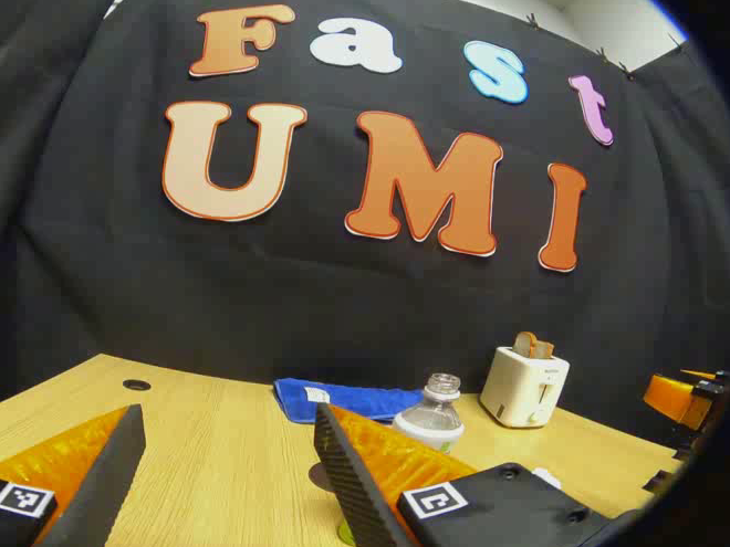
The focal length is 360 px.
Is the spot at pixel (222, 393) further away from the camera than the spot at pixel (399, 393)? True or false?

False

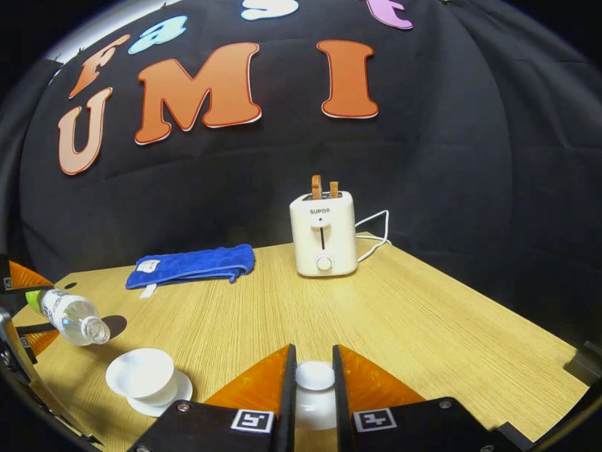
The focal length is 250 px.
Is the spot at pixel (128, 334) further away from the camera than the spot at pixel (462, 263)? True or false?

False

